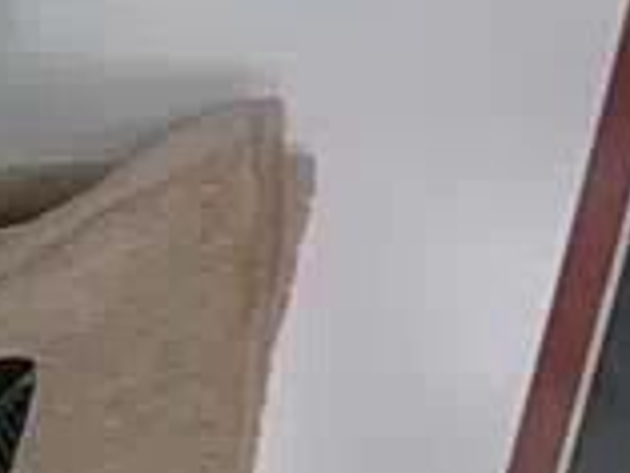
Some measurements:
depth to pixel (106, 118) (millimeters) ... 274
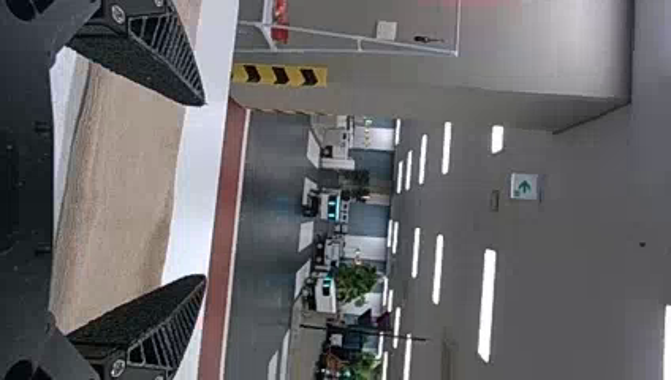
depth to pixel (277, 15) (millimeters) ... 2021
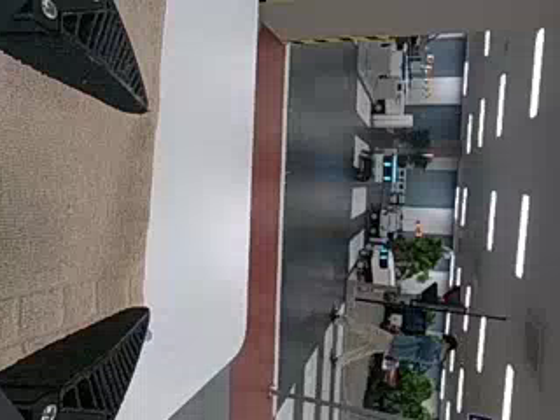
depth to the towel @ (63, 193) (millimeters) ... 271
